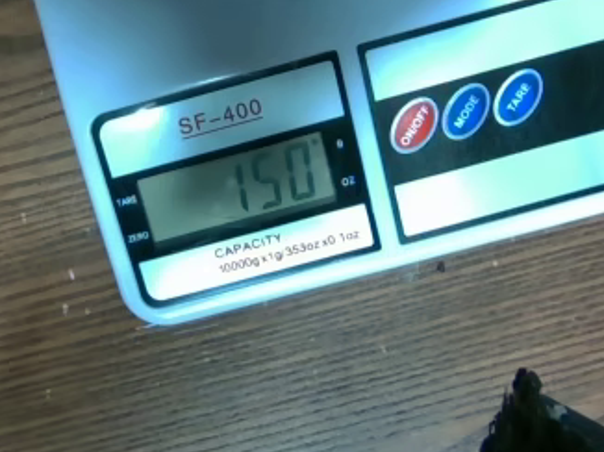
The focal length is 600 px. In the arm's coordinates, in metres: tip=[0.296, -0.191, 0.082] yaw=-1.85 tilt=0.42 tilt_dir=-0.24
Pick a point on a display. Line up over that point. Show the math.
Display: pixel (269, 180)
Where the gripper would land: (221, 317)
Gap right in the picture ≈ 0.013 m
Gap up in the picture ≈ 0.039 m
Picture right, in the arm's axes = (cos(yaw), sin(yaw)) = (cos(-1.85), sin(-1.85)) = (-0.276, -0.961)
Picture up, in the arm's axes = (-sin(yaw), cos(yaw)) = (0.961, -0.276)
Move = gap right · picture right + gap up · picture up = 0.013 · (-0.276, -0.961) + 0.039 · (0.961, -0.276) = (0.034, -0.023) m
New position = tip + move = (0.296, -0.191) + (0.034, -0.023) = (0.330, -0.214) m
Length of the move = √(0.034² + (-0.023)²) = 0.041 m
Already lined up (within 0.02 m)? 0.041 ≥ 0.02, so no
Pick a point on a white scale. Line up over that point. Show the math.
White scale: pixel (332, 134)
Where the gripper would land: (221, 317)
Gap right in the picture ≈ 0.029 m
Gap up in the picture ≈ 0.051 m
Picture right, in the arm's axes = (cos(yaw), sin(yaw)) = (cos(-1.85), sin(-1.85)) = (-0.276, -0.961)
Picture up, in the arm's axes = (-sin(yaw), cos(yaw)) = (0.961, -0.276)
Move = gap right · picture right + gap up · picture up = 0.029 · (-0.276, -0.961) + 0.051 · (0.961, -0.276) = (0.041, -0.042) m
New position = tip + move = (0.296, -0.191) + (0.041, -0.042) = (0.337, -0.233) m
Length of the move = √(0.041² + (-0.042)²) = 0.059 m
Already lined up (within 0.02 m)? 0.059 ≥ 0.02, so no
